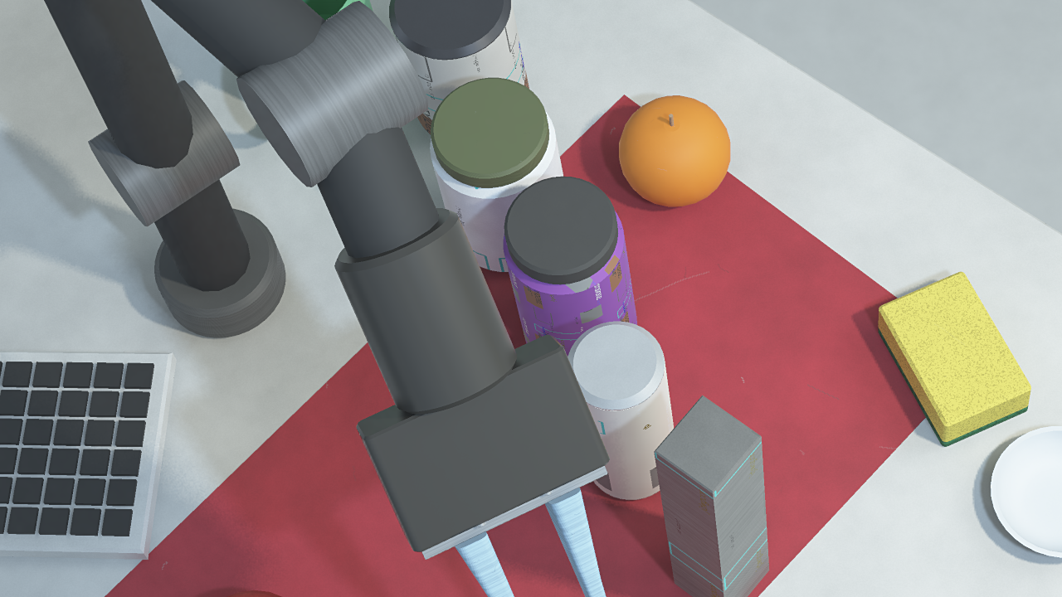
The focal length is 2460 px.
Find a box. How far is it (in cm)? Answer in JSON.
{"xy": [713, 502], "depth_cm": 123.1}
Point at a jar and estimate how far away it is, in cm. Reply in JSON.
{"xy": [567, 259], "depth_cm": 135.2}
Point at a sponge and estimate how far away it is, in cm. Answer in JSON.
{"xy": [953, 359], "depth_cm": 141.2}
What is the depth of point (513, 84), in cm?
142.8
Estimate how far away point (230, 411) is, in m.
1.483
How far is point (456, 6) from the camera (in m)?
1.467
